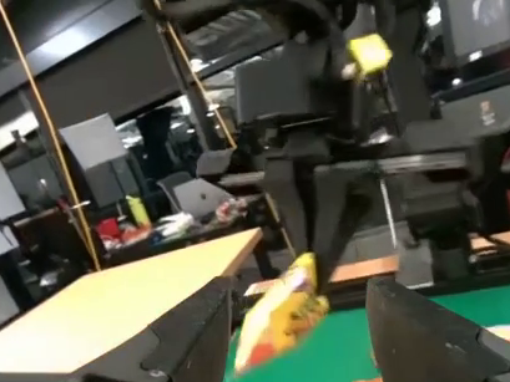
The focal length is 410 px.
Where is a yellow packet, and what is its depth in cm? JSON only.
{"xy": [291, 309], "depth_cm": 23.2}
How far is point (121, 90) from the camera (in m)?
3.375
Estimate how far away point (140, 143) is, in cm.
362.6
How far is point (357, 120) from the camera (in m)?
0.245
